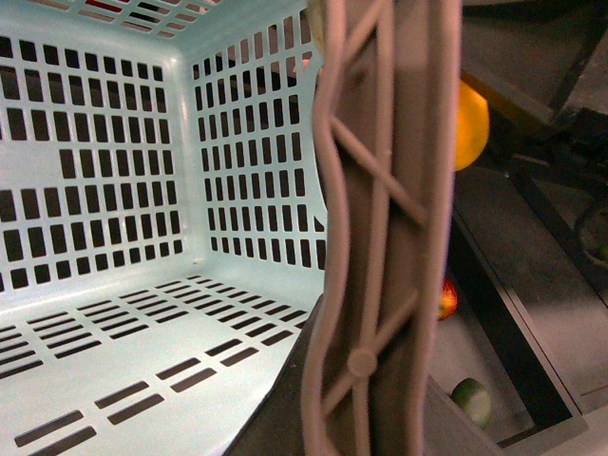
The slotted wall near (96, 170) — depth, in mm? 294 mm
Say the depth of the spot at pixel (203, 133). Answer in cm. 33.8 cm
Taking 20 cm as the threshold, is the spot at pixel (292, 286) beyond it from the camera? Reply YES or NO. YES
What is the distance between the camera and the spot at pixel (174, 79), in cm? 32.8 cm
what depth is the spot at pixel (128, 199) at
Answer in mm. 311 mm
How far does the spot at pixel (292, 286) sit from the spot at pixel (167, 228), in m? 0.123 m
